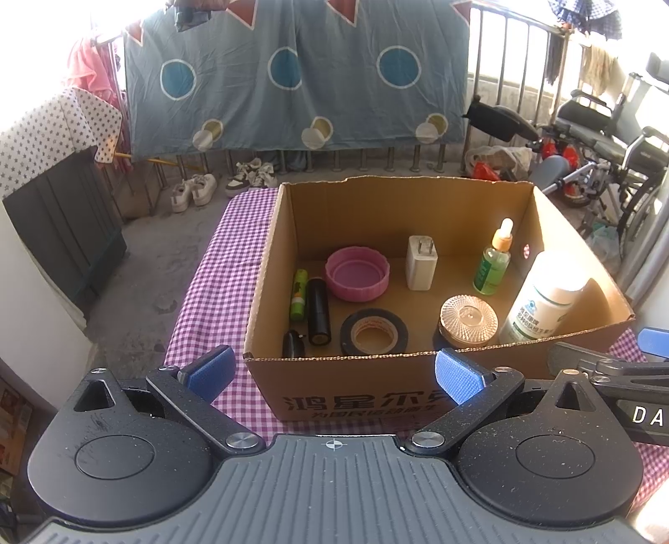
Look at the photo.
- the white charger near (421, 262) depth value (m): 0.302
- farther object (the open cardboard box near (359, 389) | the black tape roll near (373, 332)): black tape roll
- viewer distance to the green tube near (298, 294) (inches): 12.2
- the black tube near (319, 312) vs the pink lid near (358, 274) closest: black tube
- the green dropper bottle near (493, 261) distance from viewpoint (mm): 292
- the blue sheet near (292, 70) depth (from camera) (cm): 115.0
